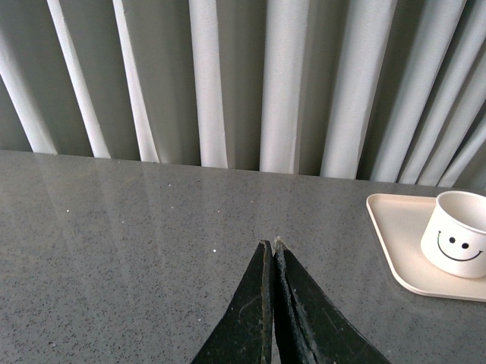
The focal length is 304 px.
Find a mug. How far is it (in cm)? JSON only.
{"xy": [455, 235], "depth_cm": 37.6}
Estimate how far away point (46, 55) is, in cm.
60.8
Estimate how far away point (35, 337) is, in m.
0.33
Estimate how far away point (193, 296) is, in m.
0.37
